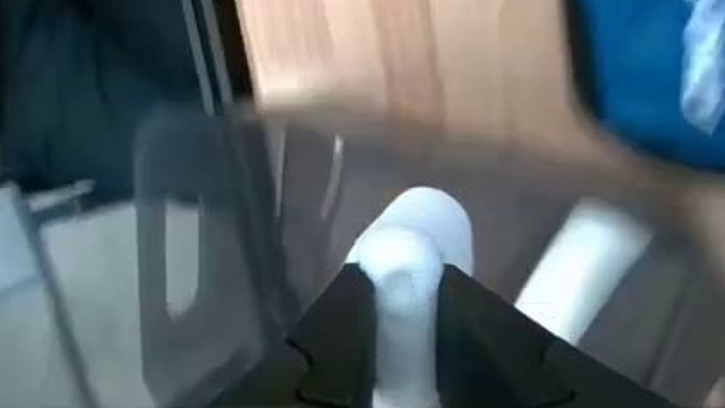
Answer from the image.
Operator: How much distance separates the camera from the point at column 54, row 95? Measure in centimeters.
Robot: 58.6 cm
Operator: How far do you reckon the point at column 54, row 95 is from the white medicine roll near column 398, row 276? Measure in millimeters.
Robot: 599 mm
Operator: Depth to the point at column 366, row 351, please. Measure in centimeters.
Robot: 7.5 cm
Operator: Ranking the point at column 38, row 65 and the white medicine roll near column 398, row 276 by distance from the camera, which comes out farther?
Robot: the point at column 38, row 65
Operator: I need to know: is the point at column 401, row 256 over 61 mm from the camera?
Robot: yes
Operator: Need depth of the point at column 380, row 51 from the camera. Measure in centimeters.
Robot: 23.9 cm
